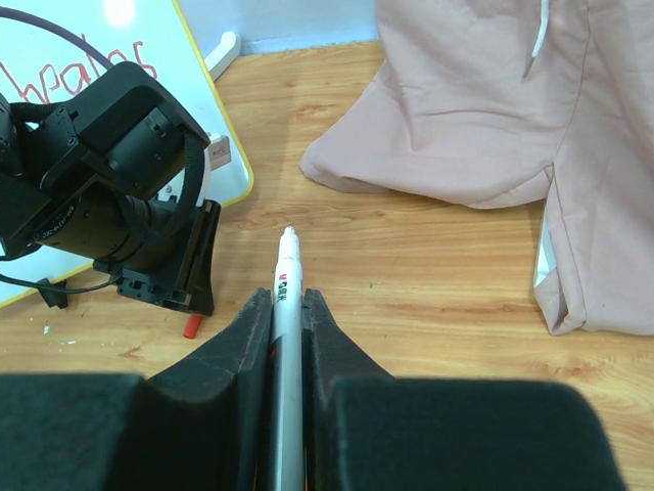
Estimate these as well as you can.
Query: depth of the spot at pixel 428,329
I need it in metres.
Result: 0.396
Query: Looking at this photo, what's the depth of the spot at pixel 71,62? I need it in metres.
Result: 0.417
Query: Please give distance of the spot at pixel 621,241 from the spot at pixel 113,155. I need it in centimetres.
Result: 38.6
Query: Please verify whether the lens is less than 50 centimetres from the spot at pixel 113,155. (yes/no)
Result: yes
